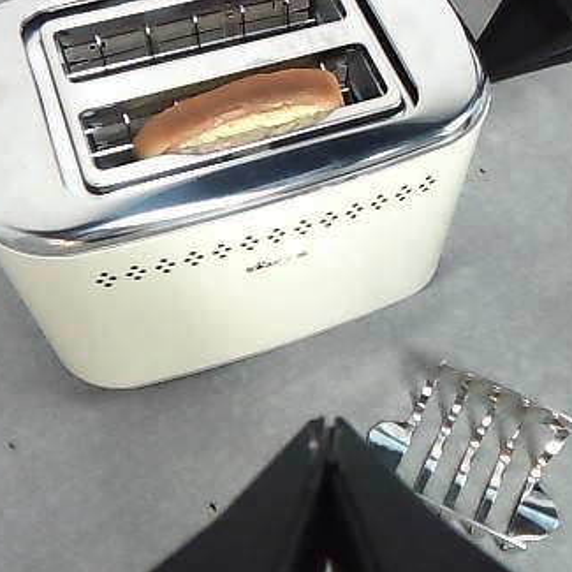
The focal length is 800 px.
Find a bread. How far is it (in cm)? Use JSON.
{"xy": [256, 106], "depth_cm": 35.5}
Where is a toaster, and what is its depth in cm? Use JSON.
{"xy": [169, 264], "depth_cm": 35.9}
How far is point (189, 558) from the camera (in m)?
0.09
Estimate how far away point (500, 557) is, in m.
0.45
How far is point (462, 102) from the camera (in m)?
0.37
